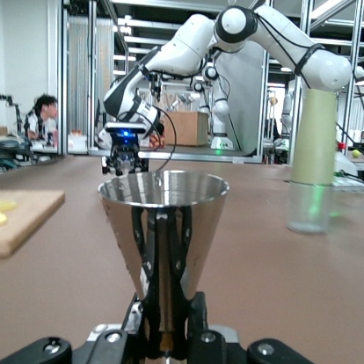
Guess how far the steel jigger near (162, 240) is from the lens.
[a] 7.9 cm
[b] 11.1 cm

b

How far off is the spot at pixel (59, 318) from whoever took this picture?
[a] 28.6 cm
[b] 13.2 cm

a

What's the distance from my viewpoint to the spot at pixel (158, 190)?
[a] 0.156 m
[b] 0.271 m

a

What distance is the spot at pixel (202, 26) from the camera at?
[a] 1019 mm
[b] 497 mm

a

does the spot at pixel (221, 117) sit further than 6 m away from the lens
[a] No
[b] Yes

a

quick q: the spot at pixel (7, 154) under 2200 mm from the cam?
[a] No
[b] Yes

b

